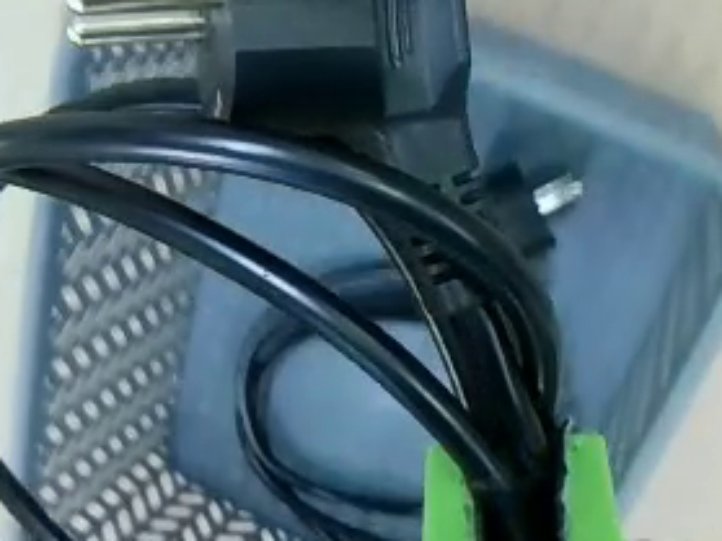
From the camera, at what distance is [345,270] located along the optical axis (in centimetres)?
40.0

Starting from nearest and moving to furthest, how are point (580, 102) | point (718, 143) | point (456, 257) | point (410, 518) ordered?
point (456, 257) → point (580, 102) → point (718, 143) → point (410, 518)

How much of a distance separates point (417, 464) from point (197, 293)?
0.135 m

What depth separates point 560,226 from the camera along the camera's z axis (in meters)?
0.376

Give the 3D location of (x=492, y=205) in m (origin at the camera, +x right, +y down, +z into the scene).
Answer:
(0.049, -0.024, 0.349)

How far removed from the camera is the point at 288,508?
47.8cm

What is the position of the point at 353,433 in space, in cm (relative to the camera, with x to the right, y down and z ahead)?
(-0.4, 7.9, 45.1)

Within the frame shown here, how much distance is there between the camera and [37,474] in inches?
15.28

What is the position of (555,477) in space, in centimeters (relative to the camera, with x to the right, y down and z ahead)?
(2.9, 3.1, 13.7)

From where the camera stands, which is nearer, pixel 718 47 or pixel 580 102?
pixel 580 102

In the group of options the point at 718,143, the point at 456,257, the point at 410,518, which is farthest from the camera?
the point at 410,518

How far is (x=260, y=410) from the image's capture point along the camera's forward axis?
0.460 metres

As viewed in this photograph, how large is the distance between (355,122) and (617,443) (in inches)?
9.42

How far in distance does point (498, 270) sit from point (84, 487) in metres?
0.358

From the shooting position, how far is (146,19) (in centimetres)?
11.4

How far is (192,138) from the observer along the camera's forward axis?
0.116m

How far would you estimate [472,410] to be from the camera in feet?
0.441

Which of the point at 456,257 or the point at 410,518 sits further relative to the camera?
the point at 410,518

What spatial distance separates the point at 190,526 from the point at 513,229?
24.3 cm

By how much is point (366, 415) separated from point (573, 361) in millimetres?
106

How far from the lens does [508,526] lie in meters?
0.135
